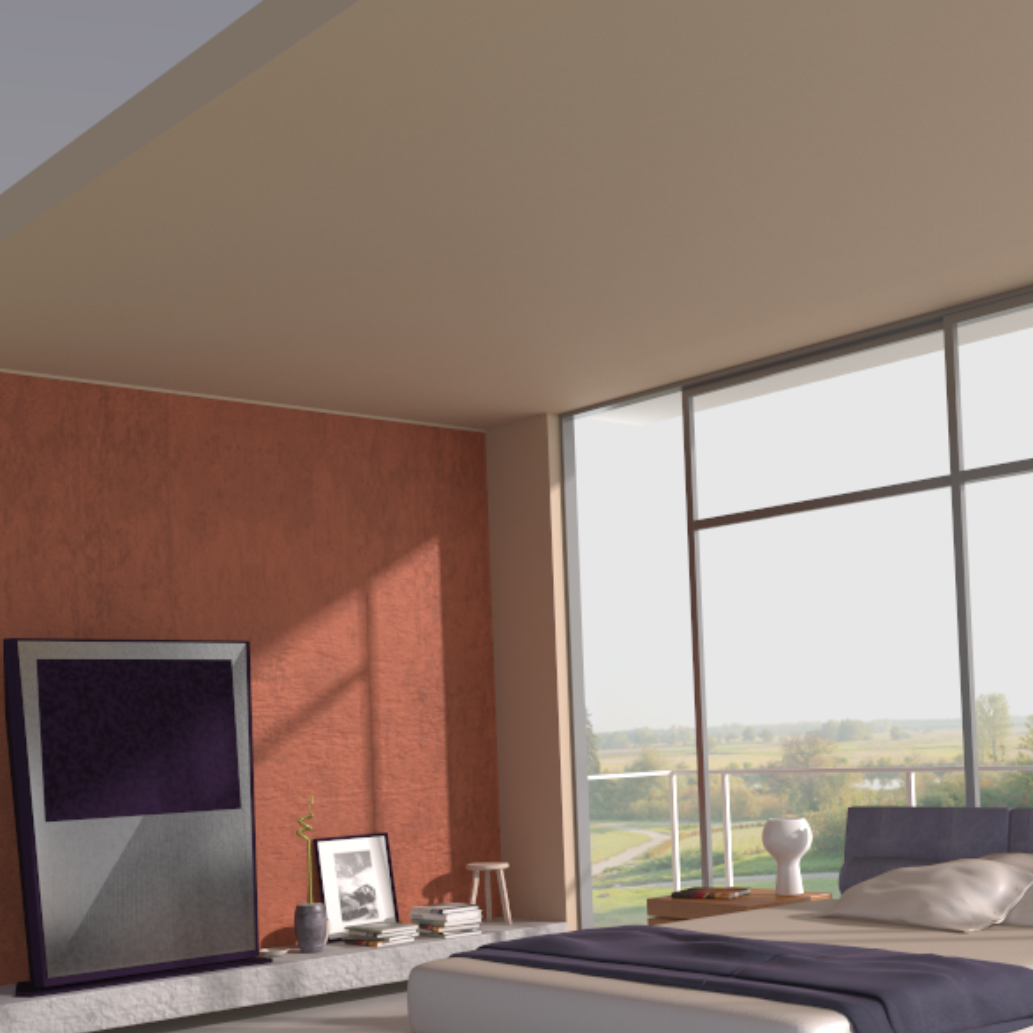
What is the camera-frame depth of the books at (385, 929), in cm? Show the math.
Edge pixels: (343, 931), (418, 929)
Actual span parallel to the image plane ≈ 39.5 cm
Span in pixels = sqrt((418 - 343)^2 + (931 - 929)^2) = 75 px
Focal length ≈ 1560 px
Depth = focal length * actual span / span in pixels = 1560 * 39.5 / 75 = 821.6 cm
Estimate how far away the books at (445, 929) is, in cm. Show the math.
Edge pixels: (418, 931), (481, 928)
Actual span parallel to the image plane ≈ 33.9 cm
Span in pixels = sqrt((481 - 418)^2 + (931 - 928)^2) = 63 px
Depth = focal length * actual span / span in pixels = 1560 * 33.9 / 63 = 839.4 cm
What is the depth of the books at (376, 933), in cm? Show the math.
Edge pixels: (347, 934), (417, 933)
Actual span parallel to the image plane ≈ 36.9 cm
Span in pixels = sqrt((417 - 347)^2 + (934 - 933)^2) = 70 px
Depth = focal length * actual span / span in pixels = 1560 * 36.9 / 70 = 822.3 cm
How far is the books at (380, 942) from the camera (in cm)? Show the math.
Edge pixels: (343, 942), (414, 941)
Actual span parallel to the image plane ≈ 37.8 cm
Span in pixels = sqrt((414 - 343)^2 + (942 - 941)^2) = 71 px
Depth = focal length * actual span / span in pixels = 1560 * 37.8 / 71 = 830.5 cm
